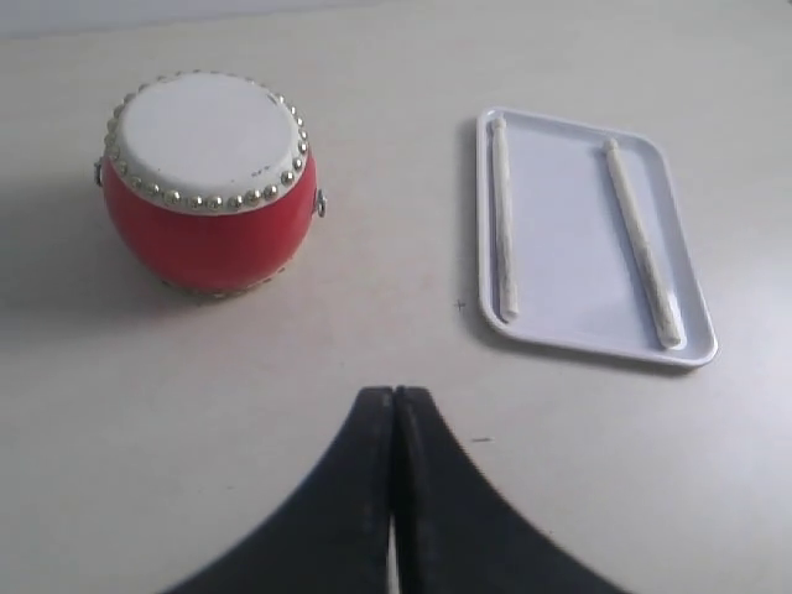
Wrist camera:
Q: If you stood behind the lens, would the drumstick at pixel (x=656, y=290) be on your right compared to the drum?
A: yes
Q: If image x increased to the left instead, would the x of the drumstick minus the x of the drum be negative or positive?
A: negative
